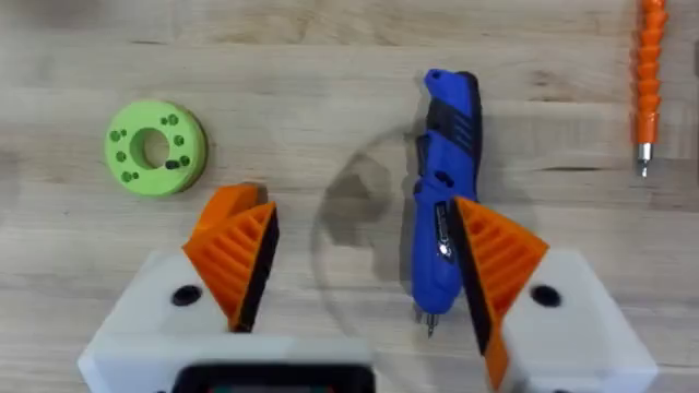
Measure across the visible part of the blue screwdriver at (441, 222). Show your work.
True size ≈ 22.4 cm
Edges: (433, 332), (454, 73)
Size in pixels = √((454 - 433)² + (332 - 73)²) = 260 px
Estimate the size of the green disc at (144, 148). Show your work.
True size ≈ 9.2 cm
Edges: (105, 148), (205, 148)
Size in pixels = 205 - 105 = 100 px
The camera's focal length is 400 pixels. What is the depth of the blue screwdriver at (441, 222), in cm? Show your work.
Depth = focal length × true size / size in pixels = 400 × 22.4 / 260 = 34.5 cm
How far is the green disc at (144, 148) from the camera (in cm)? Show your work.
Depth = focal length × true size / size in pixels = 400 × 9.2 / 100 = 36.8 cm
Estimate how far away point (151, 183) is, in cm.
36.6
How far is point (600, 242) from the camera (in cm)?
35.9
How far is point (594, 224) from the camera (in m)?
0.358
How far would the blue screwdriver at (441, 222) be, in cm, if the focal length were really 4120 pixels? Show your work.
Depth = focal length × true size / size in pixels = 4120 × 22.4 / 260 = 355.0 cm
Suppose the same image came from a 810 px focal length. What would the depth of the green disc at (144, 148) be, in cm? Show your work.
Depth = focal length × true size / size in pixels = 810 × 9.2 / 100 = 74.5 cm
